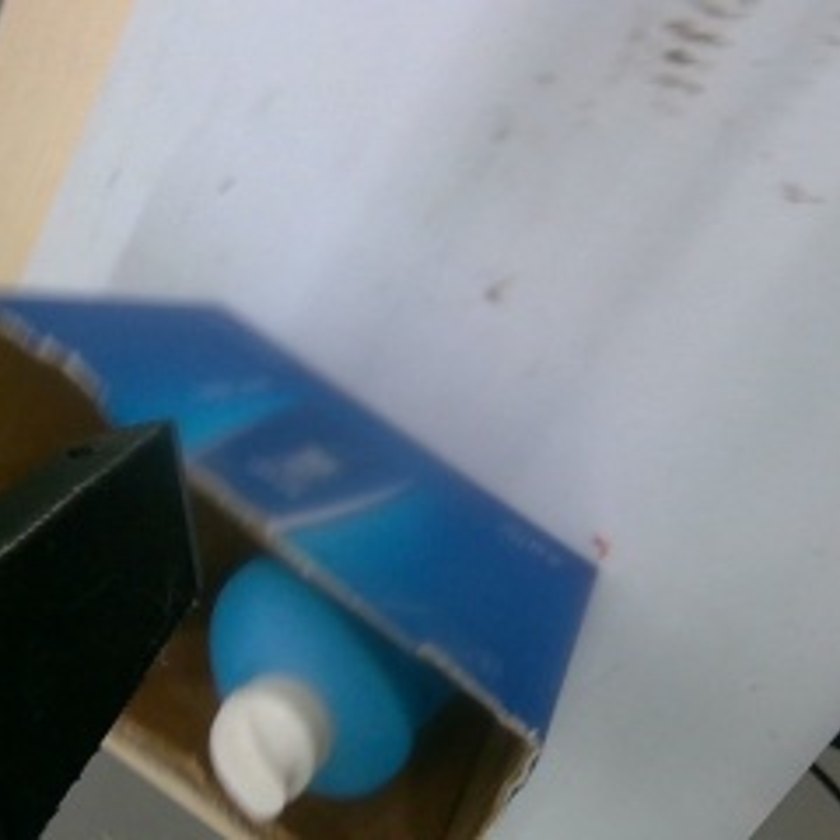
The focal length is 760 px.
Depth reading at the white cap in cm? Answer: 20.9 cm.
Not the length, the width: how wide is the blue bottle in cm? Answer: 7.3 cm.
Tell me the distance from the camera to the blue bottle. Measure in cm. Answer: 23.3 cm.
